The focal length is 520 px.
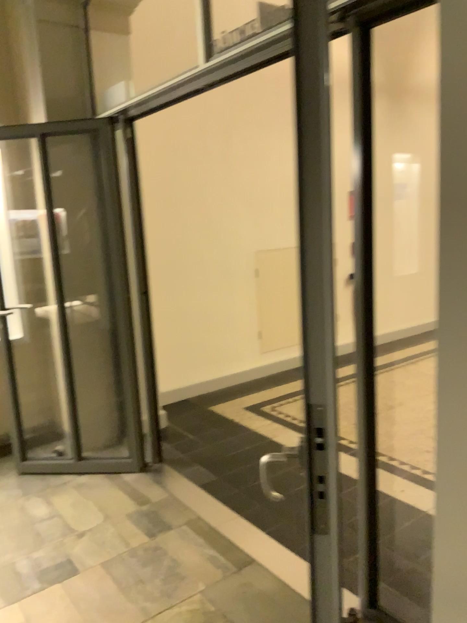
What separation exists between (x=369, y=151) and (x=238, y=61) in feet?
3.81

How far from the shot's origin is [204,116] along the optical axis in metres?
4.47

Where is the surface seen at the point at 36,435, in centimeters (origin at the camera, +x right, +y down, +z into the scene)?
(-140, 94, 375)

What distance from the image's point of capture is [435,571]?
1322 mm

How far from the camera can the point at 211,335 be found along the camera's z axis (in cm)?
474

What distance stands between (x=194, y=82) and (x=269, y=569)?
2.16m

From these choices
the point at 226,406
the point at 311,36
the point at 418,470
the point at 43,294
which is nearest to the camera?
the point at 311,36

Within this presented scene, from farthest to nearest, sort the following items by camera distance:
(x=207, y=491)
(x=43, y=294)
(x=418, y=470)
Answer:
(x=43, y=294), (x=207, y=491), (x=418, y=470)

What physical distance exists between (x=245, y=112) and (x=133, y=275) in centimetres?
231

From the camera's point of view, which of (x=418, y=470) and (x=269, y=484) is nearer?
(x=418, y=470)

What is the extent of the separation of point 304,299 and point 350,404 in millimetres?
1327

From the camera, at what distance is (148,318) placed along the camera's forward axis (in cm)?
335

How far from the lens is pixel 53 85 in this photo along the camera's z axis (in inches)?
129

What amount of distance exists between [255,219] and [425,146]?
3415mm

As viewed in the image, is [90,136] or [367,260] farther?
[90,136]

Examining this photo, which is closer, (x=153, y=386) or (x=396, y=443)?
(x=396, y=443)

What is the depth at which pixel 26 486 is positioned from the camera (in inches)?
124

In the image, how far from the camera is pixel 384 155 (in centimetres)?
174

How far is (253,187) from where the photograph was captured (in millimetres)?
4855

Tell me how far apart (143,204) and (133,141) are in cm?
49

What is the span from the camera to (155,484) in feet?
10.1

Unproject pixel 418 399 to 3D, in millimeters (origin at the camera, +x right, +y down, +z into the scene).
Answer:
(586, 298, 1648)

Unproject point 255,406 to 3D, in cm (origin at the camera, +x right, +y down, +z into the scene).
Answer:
(18, 82, 422)
